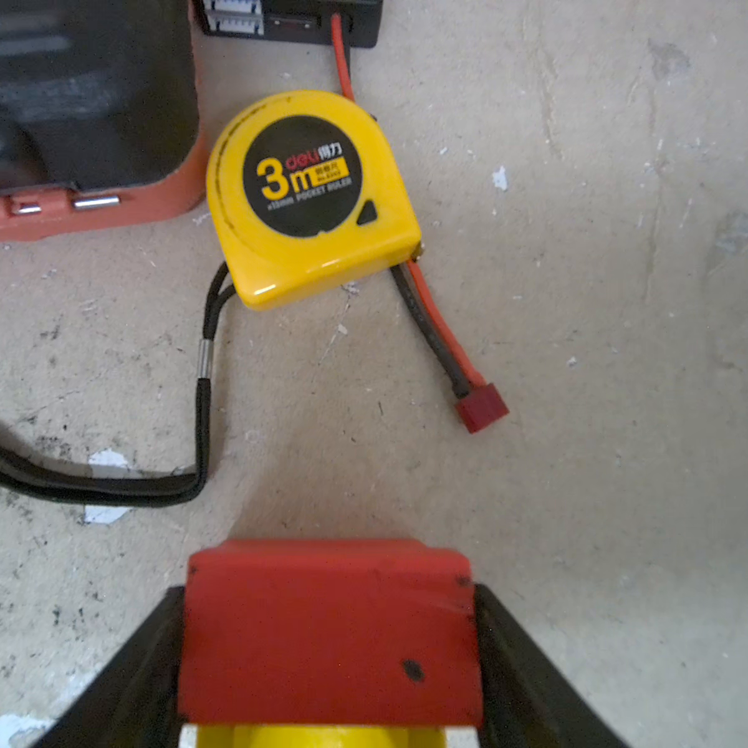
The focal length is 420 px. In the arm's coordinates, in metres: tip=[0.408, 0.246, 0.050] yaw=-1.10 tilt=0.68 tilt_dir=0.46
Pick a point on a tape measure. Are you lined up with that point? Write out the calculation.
Tape measure: at (311, 214)
Spot straight below the gripper: (321, 611)
Gap right in the picture ≈ -0.002 m
Gap up in the picture ≈ 0.097 m
Picture right, in the arm's axes = (cos(yaw), sin(yaw)) = (cos(-1.10), sin(-1.10)) = (0.454, -0.891)
Picture up, in the arm's axes = (-sin(yaw), cos(yaw)) = (0.891, 0.454)
Move = gap right × picture right + gap up × picture up = -0.002 × (0.454, -0.891) + 0.097 × (0.891, 0.454) = (0.086, 0.046) m
New position = tip + move = (0.408, 0.246) + (0.086, 0.046) = (0.494, 0.292) m
Distance to move = √(0.086² + 0.046²) = 0.098 m
Lined up (within 0.02 m)? 0.098 ≥ 0.02, so no
